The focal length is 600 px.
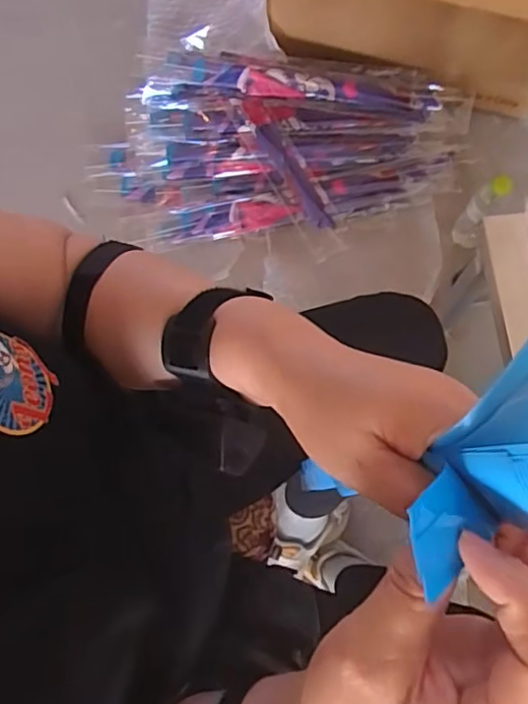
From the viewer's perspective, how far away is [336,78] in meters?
1.209

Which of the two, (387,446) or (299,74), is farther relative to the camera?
(299,74)

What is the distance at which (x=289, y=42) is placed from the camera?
123.0cm

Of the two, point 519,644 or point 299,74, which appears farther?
point 299,74

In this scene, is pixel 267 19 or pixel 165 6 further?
pixel 165 6

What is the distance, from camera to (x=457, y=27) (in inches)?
42.46

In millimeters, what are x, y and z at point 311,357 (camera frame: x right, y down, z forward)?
(22, 2, 276)

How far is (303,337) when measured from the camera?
28.8 centimetres

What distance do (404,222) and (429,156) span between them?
0.475 feet

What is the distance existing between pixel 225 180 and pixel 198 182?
57 mm

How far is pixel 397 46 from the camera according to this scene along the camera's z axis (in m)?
1.164

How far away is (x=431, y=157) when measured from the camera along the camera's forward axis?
3.970 feet

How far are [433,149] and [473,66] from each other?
174mm

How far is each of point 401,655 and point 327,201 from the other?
1085 mm

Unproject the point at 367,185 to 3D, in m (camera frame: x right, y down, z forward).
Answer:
(0.210, -0.342, 1.207)

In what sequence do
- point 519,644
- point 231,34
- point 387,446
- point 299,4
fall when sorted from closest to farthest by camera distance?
point 519,644
point 387,446
point 299,4
point 231,34

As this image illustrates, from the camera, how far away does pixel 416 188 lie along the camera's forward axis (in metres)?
1.208

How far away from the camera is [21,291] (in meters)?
0.344

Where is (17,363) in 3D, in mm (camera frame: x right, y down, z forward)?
(-114, 5, 278)

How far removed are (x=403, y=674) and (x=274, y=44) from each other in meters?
1.286

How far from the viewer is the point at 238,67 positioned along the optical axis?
120.9cm

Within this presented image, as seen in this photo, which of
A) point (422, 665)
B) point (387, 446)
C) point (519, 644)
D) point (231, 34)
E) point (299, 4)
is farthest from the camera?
point (231, 34)

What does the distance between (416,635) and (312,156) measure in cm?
112.1
